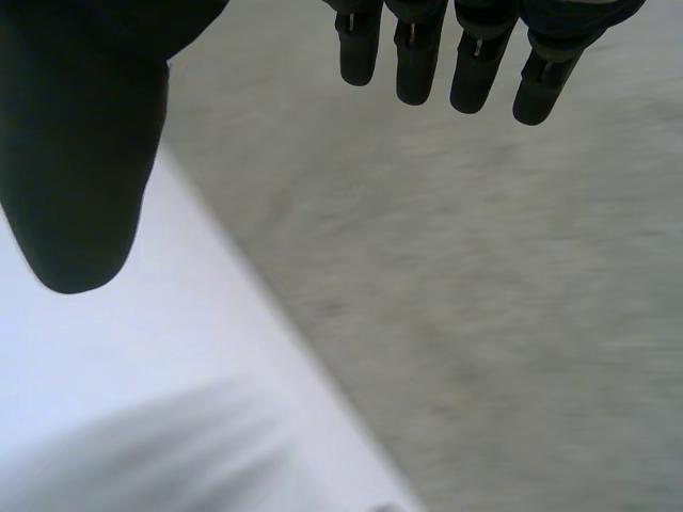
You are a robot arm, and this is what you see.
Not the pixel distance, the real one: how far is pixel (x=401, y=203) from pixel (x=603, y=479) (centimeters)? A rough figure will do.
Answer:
~42 centimetres
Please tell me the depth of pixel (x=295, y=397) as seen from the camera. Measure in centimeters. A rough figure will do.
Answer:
~49 centimetres
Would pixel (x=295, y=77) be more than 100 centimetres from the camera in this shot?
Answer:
nope
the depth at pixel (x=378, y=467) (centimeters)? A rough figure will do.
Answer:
~53 centimetres
